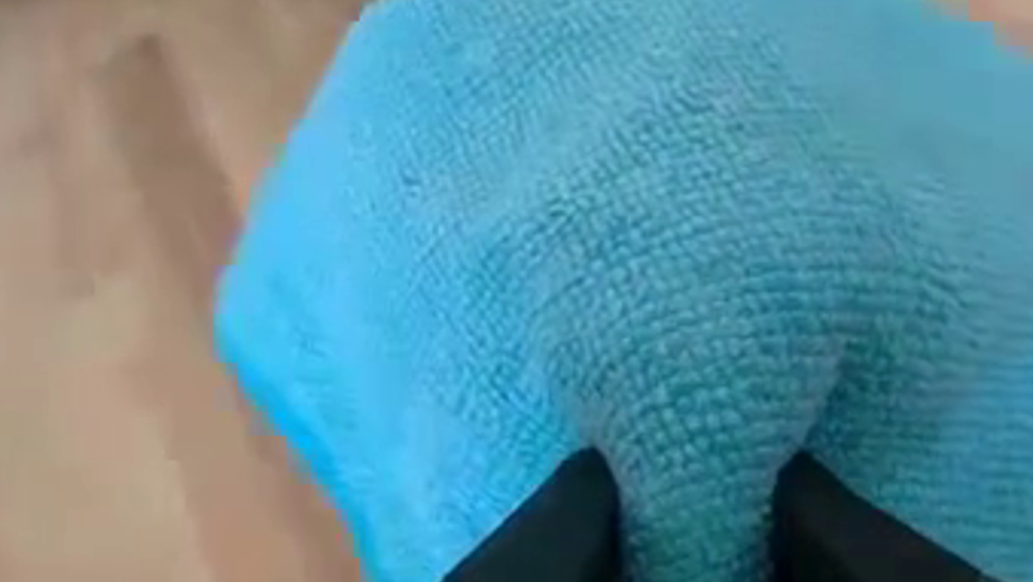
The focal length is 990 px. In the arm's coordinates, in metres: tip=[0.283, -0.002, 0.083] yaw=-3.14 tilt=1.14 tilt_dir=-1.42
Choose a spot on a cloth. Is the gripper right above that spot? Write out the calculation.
Cloth: pixel (693, 495)
Going straight down, the gripper lands at: (700, 492)
Error right in the picture ≈ 0.002 m
Error up in the picture ≈ -0.008 m
Picture right, in the arm's axes = (cos(yaw), sin(yaw)) = (cos(-3.14), sin(-3.14)) = (-1.000, -0.002)
Picture up, in the arm's axes = (-sin(yaw), cos(yaw)) = (0.002, -1.000)
Move = error right × picture right + error up × picture up = 0.002 × (-1.000, -0.002) + (-0.008) × (0.002, -1.000) = (-0.002, 0.008) m
Goal = tip + move = (0.283, -0.002) + (-0.002, 0.008) = (0.281, 0.006) m
Distance to move = √((-0.002)² + 0.008²) = 0.008 m
Lined up (within 0.02 m)? 0.008 < 0.02, so yes
